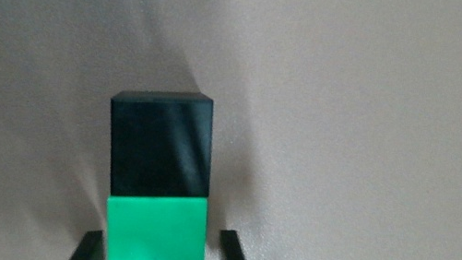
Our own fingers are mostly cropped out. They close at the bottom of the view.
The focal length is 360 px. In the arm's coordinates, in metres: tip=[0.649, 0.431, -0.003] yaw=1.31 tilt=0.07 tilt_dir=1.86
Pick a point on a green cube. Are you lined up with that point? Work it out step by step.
Green cube: at (156, 246)
Going straight down, the gripper lands at: (161, 247)
Gap right in the picture ≈ -0.001 m
Gap up in the picture ≈ 0.020 m
Picture right, in the arm's axes = (cos(yaw), sin(yaw)) = (cos(1.31), sin(1.31)) = (0.258, 0.966)
Picture up, in the arm's axes = (-sin(yaw), cos(yaw)) = (-0.966, 0.258)
Move = gap right * picture right + gap up * picture up = -0.001 * (0.258, 0.966) + 0.020 * (-0.966, 0.258) = (-0.020, 0.004) m
Target = tip + move = (0.649, 0.431) + (-0.020, 0.004) = (0.629, 0.435) m
Distance to move = sqrt((-0.020)^2 + 0.004^2) = 0.02040 m
Lined up (within 0.02 m)? 0.02040 >= 0.02, so no
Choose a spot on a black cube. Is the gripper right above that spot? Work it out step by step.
Black cube: at (161, 143)
Going straight down, the gripper lands at: (161, 247)
Gap right in the picture ≈ 0.001 m
Gap up in the picture ≈ 0.055 m
Picture right, in the arm's axes = (cos(yaw), sin(yaw)) = (cos(1.31), sin(1.31)) = (0.258, 0.966)
Picture up, in the arm's axes = (-sin(yaw), cos(yaw)) = (-0.966, 0.258)
Move = gap right * picture right + gap up * picture up = 0.001 * (0.258, 0.966) + 0.055 * (-0.966, 0.258) = (-0.053, 0.015) m
Target = tip + move = (0.649, 0.431) + (-0.053, 0.015) = (0.596, 0.446) m
Distance to move = sqrt((-0.053)^2 + 0.015^2) = 0.055 m
Lined up (within 0.02 m)? 0.055 >= 0.02, so no
